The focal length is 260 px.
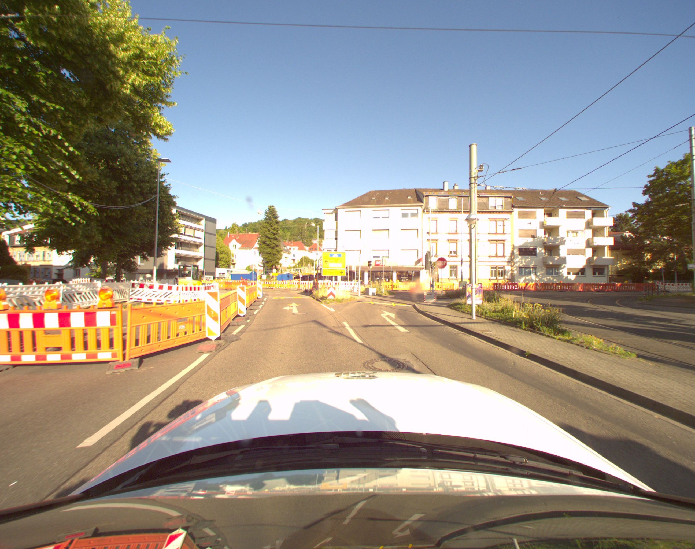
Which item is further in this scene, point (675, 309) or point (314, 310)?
point (675, 309)

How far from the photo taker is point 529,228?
125 ft

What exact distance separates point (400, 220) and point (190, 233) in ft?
130

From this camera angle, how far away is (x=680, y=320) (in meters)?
10.5

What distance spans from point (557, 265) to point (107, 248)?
162 ft

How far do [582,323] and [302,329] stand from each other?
10132 millimetres

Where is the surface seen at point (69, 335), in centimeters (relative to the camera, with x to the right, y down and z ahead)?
(-748, 164, 688)

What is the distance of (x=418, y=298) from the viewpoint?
20.2 m

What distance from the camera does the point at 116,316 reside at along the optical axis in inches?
184

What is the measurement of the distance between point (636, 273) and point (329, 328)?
58.5 m

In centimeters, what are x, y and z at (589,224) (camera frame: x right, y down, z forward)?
(3450, -692, 3788)

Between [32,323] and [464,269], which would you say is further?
[464,269]

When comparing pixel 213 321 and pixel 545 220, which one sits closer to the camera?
pixel 213 321

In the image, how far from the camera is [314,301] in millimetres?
18273

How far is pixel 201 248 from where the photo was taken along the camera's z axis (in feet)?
172

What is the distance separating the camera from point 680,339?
7195mm

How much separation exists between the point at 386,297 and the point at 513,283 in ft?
64.2

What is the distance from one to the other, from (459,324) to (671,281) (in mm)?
52102

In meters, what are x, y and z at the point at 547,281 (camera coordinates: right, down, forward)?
(28.27, 1.28, 37.64)

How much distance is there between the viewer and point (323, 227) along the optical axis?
4072 cm

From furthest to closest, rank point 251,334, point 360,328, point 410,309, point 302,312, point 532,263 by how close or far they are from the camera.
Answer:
point 532,263 > point 410,309 > point 302,312 > point 360,328 > point 251,334

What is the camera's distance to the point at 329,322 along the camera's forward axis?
30.5ft

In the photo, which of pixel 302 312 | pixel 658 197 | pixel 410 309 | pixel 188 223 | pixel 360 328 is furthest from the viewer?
pixel 188 223
